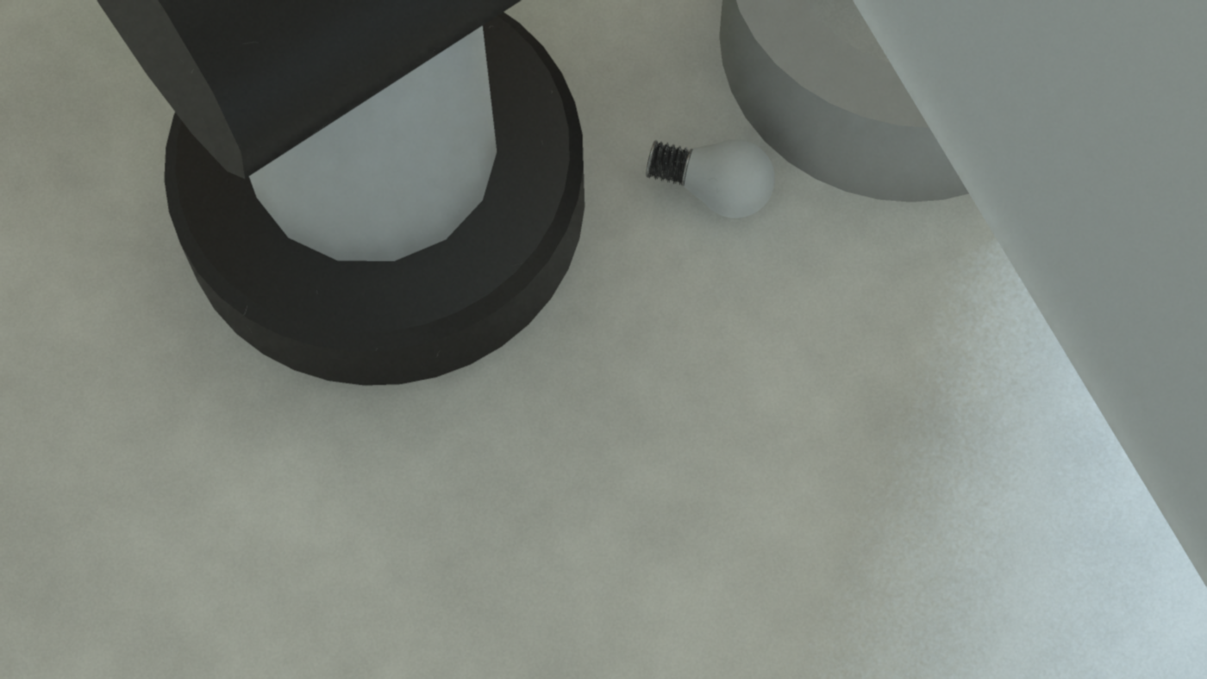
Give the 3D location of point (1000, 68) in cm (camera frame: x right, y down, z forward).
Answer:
(2.5, -1.7, 13.3)

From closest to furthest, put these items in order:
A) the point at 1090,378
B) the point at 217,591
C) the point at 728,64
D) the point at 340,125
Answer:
1. the point at 1090,378
2. the point at 340,125
3. the point at 217,591
4. the point at 728,64

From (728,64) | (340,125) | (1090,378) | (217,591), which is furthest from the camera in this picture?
(728,64)

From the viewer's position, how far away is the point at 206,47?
1.446ft

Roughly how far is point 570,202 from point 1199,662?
0.714ft

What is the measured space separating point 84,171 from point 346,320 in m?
0.113

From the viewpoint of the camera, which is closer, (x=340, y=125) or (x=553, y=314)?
(x=340, y=125)

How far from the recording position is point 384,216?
1.863ft

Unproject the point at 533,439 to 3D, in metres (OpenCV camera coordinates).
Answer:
(-0.020, 0.029, 0.612)

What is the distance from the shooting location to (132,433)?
2.011ft

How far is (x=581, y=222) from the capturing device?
63.0cm

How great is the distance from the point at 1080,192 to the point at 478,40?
0.419 m

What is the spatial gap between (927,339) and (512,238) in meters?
0.127

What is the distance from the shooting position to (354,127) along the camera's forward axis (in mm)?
520

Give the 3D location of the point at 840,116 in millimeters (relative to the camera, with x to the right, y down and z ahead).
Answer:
(67, -63, 602)

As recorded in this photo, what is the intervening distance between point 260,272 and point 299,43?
0.501ft

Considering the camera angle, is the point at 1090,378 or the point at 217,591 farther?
the point at 217,591

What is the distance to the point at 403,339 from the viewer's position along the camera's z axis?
0.588m

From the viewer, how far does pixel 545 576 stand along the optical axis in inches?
23.47

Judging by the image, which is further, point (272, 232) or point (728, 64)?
point (728, 64)

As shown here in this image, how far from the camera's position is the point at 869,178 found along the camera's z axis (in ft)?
2.064

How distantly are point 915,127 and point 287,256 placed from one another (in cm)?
18.0

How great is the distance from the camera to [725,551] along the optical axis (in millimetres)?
599
